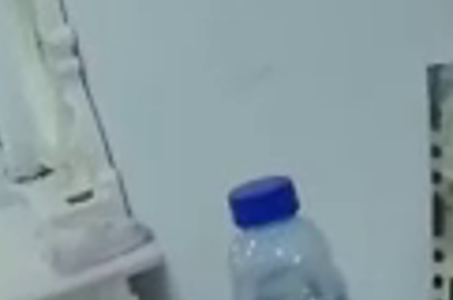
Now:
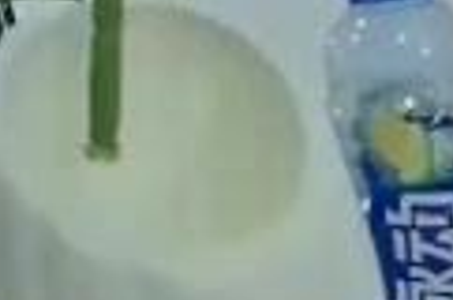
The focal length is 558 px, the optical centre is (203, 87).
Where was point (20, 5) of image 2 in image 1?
out of view
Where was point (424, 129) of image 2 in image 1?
out of view
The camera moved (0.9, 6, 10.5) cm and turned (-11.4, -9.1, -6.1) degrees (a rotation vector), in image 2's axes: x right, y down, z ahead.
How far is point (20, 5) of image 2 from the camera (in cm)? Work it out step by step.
Same point in image 1: out of view, so can't triangulate
Depth ≈ 185.4 cm
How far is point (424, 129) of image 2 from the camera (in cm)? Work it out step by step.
Same point in image 1: out of view, so can't triangulate
Depth ≈ 20.5 cm
